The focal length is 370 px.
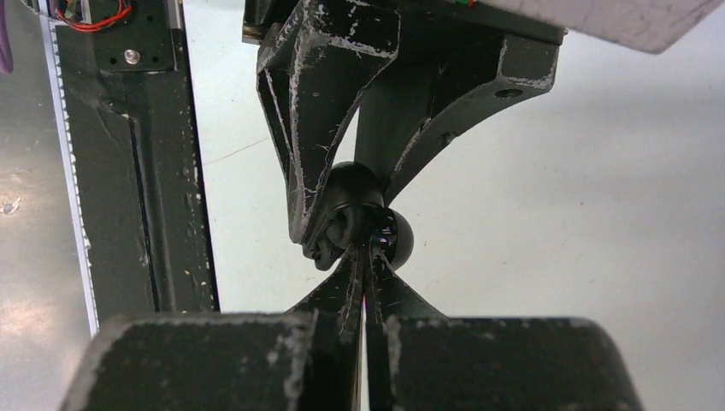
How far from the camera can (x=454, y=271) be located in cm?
45.0

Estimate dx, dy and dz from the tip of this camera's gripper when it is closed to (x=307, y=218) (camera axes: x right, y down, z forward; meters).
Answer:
(-0.024, -0.012, 0.006)

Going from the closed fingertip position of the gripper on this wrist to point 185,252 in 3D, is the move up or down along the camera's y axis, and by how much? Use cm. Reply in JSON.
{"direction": "down", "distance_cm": 3.2}

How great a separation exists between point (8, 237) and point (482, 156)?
517mm

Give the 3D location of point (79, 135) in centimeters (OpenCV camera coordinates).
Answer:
(-29.3, -7.3, 37.1)

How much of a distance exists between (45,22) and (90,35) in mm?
42

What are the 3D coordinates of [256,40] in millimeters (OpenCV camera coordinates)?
(-46, -70, 154)

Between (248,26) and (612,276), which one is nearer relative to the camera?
(248,26)

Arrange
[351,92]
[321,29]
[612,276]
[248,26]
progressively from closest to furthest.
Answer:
[321,29]
[351,92]
[248,26]
[612,276]

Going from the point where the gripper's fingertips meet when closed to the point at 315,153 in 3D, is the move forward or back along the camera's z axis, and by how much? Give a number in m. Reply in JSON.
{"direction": "back", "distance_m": 0.022}

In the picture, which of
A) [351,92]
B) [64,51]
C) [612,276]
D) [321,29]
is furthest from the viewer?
[612,276]

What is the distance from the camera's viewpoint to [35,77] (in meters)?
0.362

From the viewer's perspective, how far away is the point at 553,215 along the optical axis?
1.522 feet

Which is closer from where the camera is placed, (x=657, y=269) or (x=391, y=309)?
(x=391, y=309)

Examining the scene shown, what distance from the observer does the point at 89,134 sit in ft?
1.222

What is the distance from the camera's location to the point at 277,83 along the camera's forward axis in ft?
0.485

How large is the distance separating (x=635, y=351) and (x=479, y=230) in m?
0.293

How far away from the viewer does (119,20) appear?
1.190 feet

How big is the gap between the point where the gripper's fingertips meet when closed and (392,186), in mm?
28

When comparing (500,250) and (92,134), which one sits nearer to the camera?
(92,134)

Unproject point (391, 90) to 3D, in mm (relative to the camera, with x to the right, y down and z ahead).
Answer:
(10, -48, 151)

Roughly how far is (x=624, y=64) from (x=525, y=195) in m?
0.211

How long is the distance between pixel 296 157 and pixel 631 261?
0.531 m

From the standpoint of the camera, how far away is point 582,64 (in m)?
0.452

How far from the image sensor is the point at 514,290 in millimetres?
465

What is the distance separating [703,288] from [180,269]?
0.685m

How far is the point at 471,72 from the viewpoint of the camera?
10.6 cm
